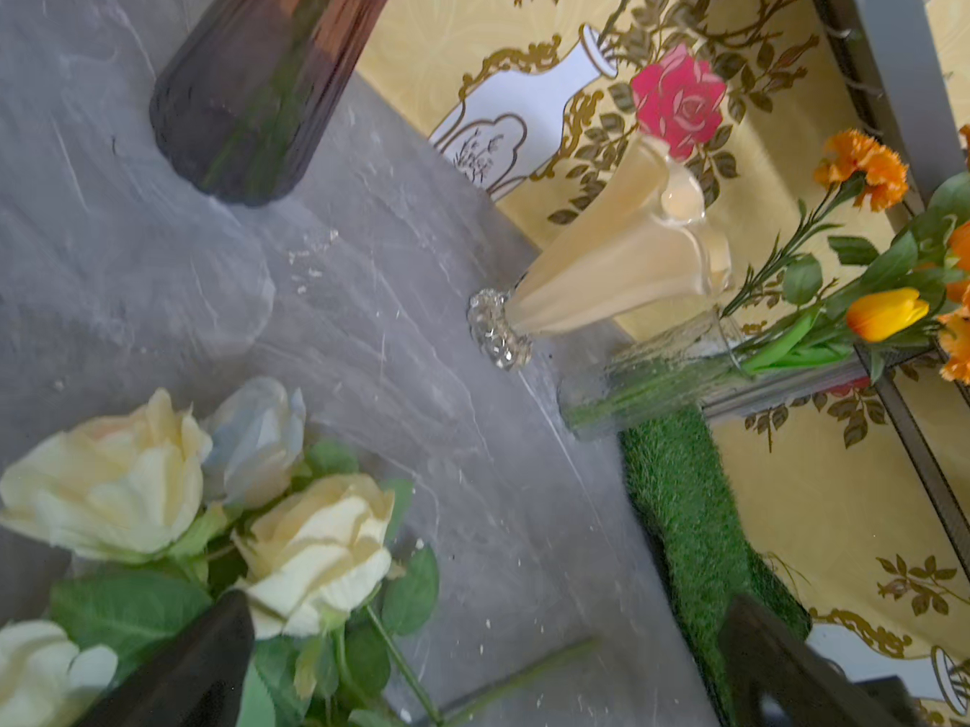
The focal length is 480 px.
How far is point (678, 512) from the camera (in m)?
0.600
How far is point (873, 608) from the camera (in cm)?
66.8
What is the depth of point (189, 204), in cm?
33.0
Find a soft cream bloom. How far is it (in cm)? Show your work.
Location: (103, 491)
Endpoints: (79, 425), (138, 560)
Size in the image = √((138 - 79)² + (560 - 425)²) = 147 px
Real size ≈ 5.2 cm
Depth = focal length · real size / size in the image = 480 · 5.2 / 147 = 17.0 cm
